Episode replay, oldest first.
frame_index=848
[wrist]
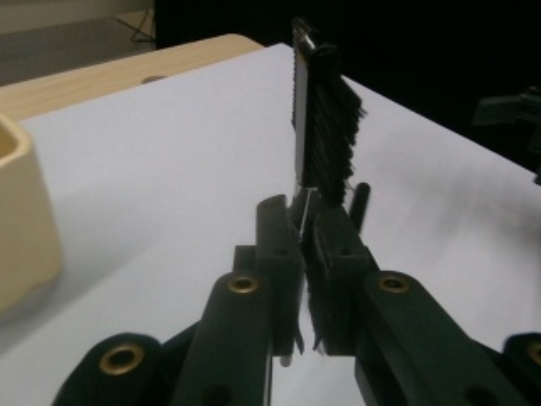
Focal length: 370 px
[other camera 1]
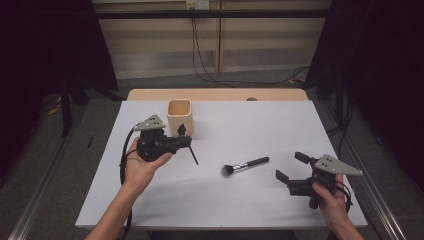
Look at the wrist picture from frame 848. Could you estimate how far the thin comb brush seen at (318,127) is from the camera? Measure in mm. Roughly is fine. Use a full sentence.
From where the picture was taken, the thin comb brush seen at (318,127) is about 82 millimeters away.

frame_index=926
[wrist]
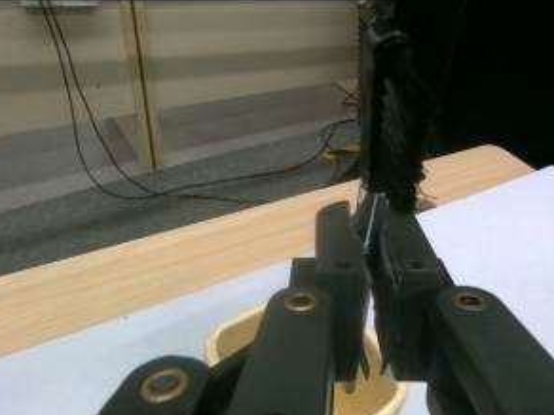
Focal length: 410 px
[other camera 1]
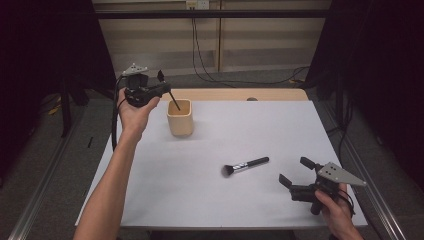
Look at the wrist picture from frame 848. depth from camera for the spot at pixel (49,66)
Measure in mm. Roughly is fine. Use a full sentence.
The image puts the spot at pixel (49,66) at a depth of 1543 millimeters.

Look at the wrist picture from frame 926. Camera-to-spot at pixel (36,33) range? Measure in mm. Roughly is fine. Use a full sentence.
Along the camera's viewing axis, the spot at pixel (36,33) is 1114 millimeters out.

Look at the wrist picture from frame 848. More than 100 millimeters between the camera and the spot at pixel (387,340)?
No

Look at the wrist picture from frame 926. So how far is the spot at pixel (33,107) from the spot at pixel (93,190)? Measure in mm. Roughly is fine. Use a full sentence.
The segment joining the spot at pixel (33,107) and the spot at pixel (93,190) has a length of 332 millimeters.

